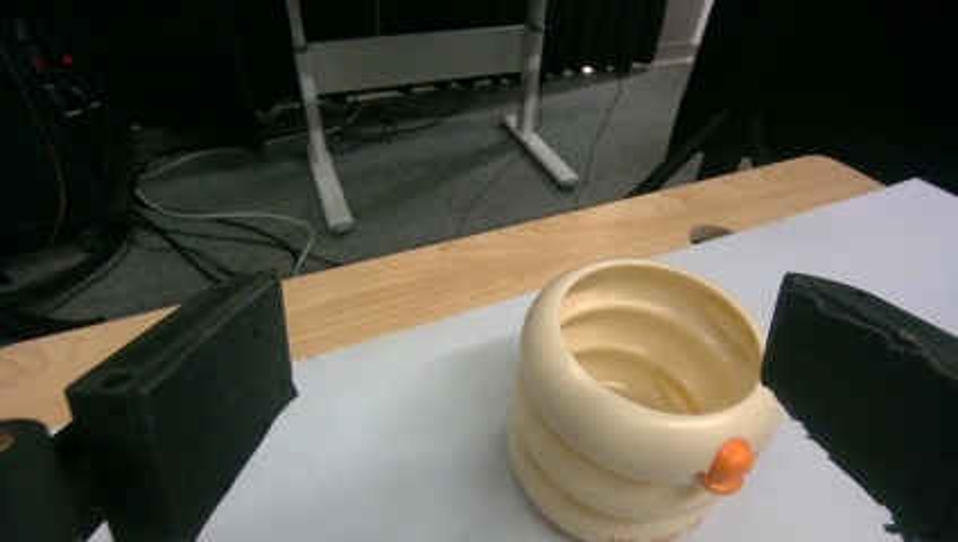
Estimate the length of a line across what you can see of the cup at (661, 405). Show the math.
Actual size ≈ 10.0 cm
Opposite edges: (515, 387), (779, 421)
Size in the image = √((779 - 515)² + (421 - 387)²) = 266 px
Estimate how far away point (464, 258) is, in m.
0.40
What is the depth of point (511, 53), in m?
1.67
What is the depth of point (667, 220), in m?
0.46
